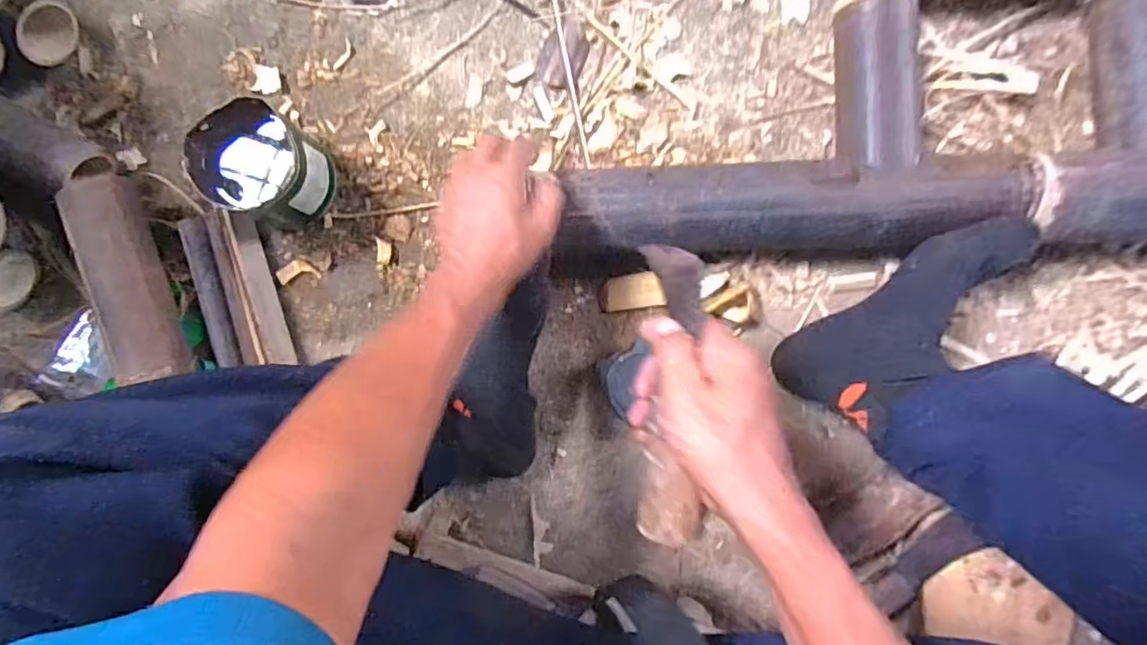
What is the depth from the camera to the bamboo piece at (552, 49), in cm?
63.0
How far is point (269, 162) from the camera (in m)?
0.555
